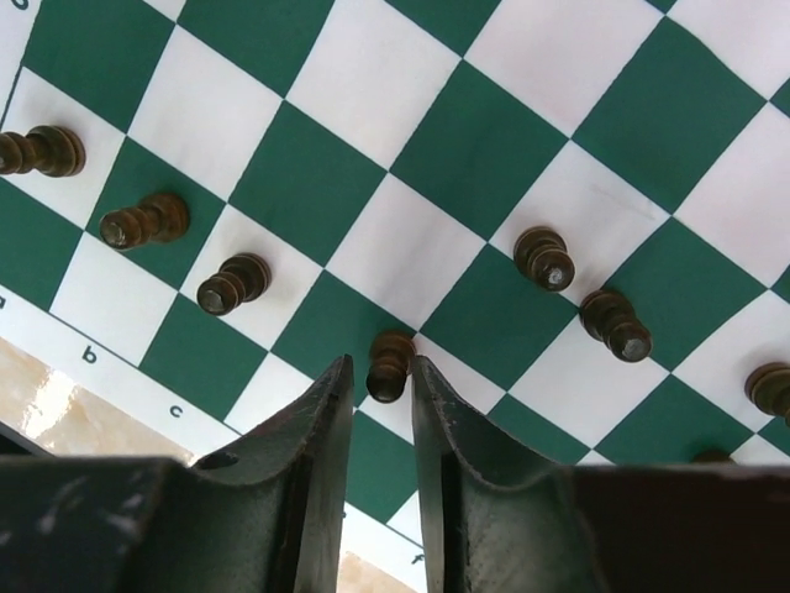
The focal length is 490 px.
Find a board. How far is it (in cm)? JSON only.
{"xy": [372, 145], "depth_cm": 14.3}
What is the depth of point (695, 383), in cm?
15.5
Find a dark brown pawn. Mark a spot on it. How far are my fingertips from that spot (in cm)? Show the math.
Where the fingertips would meet: pixel (382, 366), depth ≈ 14.9 cm
Dark brown pawn: pixel (53, 151), depth ≈ 14.4 cm
Ahead = object depth - fingertip depth = 14.4 - 14.9 = -0.5 cm
Right of the fingertips ≈ -9.9 cm
Down from the fingertips ≈ -6.5 cm
Distance = sqrt(ahead^2 + right^2 + down^2) = sqrt((-0.5)^2 + (-9.9)^2 + (-6.5)^2) = 11.9 cm
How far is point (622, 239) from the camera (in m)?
0.14
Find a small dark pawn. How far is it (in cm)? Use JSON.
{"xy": [607, 314], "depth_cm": 13.8}
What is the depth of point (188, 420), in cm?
18.2
